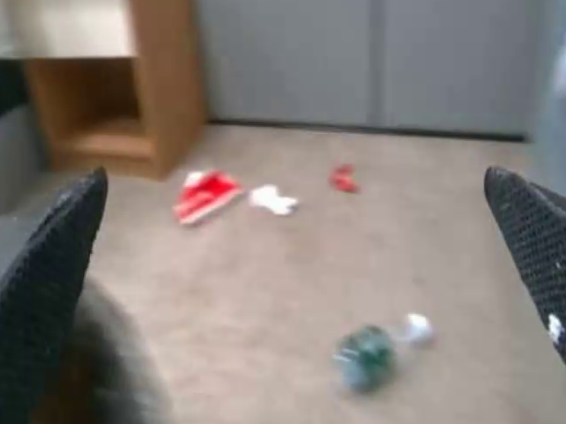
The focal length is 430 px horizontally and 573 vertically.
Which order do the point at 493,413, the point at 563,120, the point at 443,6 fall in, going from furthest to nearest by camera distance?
the point at 443,6 → the point at 563,120 → the point at 493,413

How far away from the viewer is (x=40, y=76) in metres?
1.225

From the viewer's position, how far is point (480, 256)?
0.898 metres

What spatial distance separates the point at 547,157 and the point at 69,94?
1336 mm

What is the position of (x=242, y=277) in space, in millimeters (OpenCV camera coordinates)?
(-87, 101, 909)

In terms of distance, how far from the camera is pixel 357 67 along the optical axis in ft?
4.132

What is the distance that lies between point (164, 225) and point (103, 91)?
65.1 centimetres

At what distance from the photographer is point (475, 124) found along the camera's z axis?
1.227 metres

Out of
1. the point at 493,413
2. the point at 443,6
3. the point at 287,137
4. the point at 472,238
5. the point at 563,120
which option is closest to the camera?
the point at 493,413

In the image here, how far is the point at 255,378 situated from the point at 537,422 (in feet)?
1.358

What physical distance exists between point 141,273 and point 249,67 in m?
0.644

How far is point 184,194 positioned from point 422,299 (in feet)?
1.926

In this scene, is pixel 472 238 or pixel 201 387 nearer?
pixel 201 387

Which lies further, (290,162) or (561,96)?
(290,162)

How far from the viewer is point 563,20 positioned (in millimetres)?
918

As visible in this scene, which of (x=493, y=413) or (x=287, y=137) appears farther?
(x=287, y=137)

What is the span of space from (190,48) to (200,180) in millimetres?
401

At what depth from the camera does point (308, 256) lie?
36.94 inches

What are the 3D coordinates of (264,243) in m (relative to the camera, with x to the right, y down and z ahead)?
(-0.044, 0.053, 0.980)

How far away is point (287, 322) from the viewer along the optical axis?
0.810m

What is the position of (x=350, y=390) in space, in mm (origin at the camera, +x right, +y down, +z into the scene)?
(103, 209, 694)

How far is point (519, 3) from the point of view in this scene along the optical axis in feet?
3.508

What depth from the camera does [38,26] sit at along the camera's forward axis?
112.6 cm
